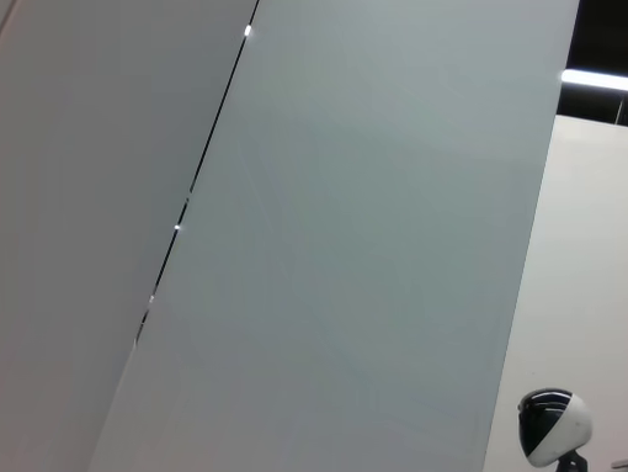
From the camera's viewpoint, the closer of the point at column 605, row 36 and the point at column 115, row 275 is the point at column 115, row 275.
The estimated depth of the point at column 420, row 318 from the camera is 82.2 centimeters.
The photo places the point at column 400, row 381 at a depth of 80.6 centimeters.
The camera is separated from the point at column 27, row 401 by 65.9 centimeters.
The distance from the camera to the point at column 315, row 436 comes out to 79.7 centimeters.
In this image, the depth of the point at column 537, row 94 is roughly 88.1 centimeters.
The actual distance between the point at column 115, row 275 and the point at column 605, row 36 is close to 384.3 centimeters.
